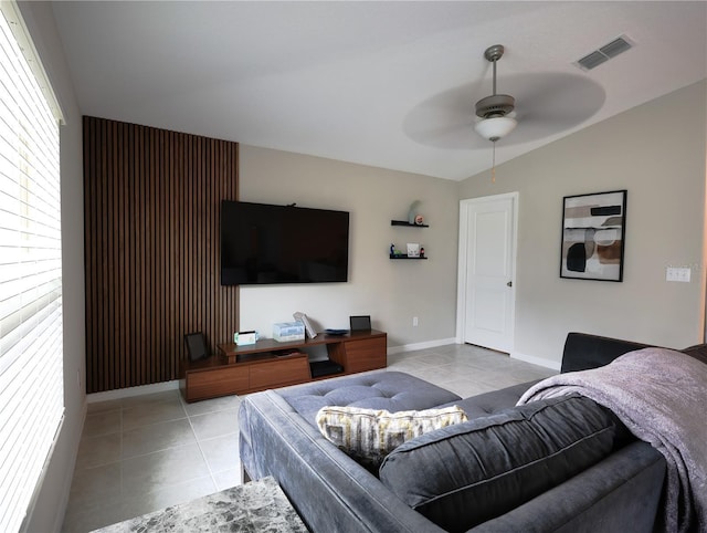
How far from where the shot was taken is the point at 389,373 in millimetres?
2473

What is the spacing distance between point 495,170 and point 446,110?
168cm

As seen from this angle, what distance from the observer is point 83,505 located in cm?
181

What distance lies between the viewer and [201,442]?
7.97ft

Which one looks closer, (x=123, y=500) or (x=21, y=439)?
(x=21, y=439)

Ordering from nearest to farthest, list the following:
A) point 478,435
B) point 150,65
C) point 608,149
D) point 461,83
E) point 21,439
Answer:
point 478,435, point 21,439, point 150,65, point 461,83, point 608,149

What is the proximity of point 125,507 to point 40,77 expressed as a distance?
191 cm

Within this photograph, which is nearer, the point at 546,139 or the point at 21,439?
the point at 21,439

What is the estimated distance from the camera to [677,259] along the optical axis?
3244mm

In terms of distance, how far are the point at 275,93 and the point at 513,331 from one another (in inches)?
147

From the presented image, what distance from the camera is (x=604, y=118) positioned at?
366cm

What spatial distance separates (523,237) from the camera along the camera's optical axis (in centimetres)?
444

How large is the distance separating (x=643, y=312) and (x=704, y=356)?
5.80 feet

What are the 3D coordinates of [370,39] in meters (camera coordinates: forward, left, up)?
(2.29, -0.11, 1.39)

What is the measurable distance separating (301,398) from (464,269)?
378 centimetres

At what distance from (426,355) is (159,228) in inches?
128

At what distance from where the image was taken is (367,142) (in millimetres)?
3764

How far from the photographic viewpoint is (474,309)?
16.6 feet

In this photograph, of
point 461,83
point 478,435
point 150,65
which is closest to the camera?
point 478,435

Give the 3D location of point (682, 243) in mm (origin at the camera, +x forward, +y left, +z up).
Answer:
(3213, -2837, 196)

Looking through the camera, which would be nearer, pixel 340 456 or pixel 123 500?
pixel 340 456

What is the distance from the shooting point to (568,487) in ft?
2.78

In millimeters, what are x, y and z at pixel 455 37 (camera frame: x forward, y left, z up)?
(2354, -646, 1450)
